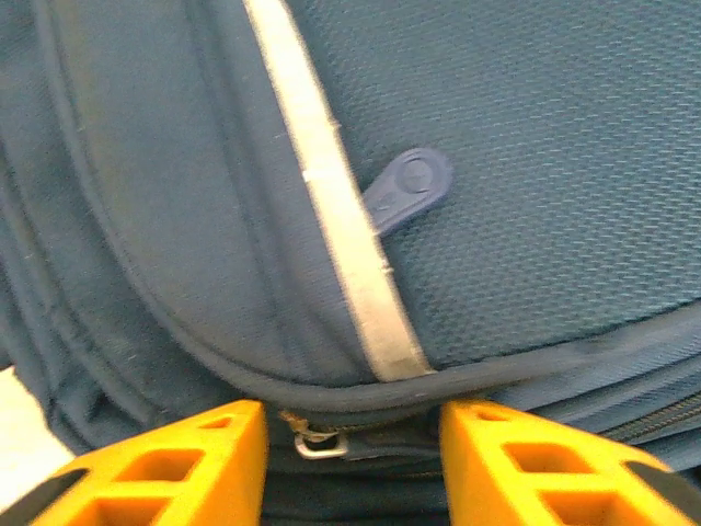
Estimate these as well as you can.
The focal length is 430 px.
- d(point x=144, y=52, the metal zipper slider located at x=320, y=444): 102 millimeters
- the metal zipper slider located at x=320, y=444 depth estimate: 96 millimeters
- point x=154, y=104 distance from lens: 100 millimeters
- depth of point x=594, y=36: 95 millimeters
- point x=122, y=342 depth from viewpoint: 114 millimeters
